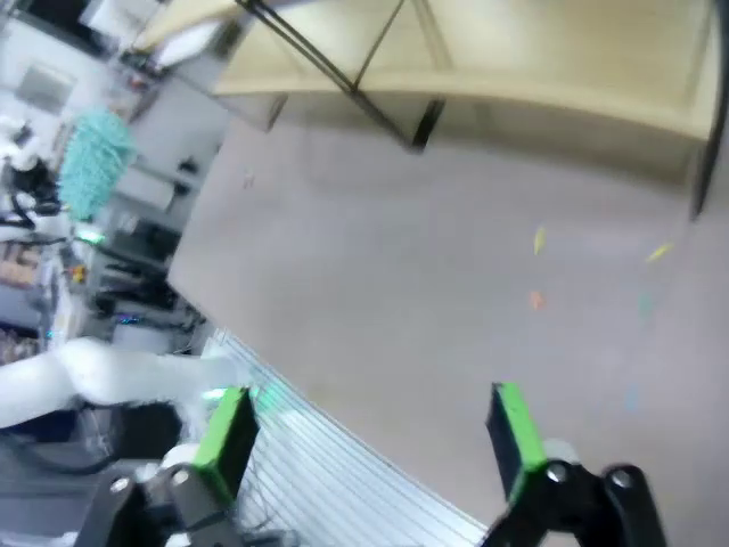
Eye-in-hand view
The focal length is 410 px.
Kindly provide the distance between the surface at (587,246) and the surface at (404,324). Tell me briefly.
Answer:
I'd say 25.2 centimeters.
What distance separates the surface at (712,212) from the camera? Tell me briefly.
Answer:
Close to 33.4 centimeters.
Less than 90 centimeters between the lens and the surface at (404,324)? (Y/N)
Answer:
Y
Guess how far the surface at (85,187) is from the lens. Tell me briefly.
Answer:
It's roughly 57.2 centimeters from the lens.
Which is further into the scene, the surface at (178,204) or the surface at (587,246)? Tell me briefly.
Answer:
The surface at (178,204) is further.
